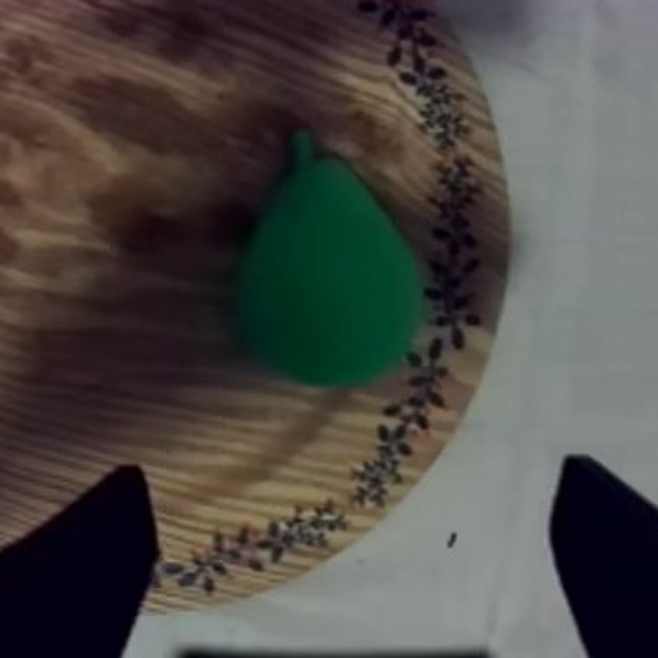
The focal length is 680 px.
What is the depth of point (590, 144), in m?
0.279
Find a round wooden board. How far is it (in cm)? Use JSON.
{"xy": [0, 245], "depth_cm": 22.5}
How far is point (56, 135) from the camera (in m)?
0.223
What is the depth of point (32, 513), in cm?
24.5
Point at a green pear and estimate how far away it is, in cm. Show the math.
Location: (329, 280)
Edges: (293, 378), (371, 192)
Span in the image = √((371 − 293)² + (378 − 192)²) = 202 px
Actual span ≈ 6.7 cm
Distance from the camera = focal length × actual span / span in the image = 680 × 6.7 / 202 = 22.6 cm
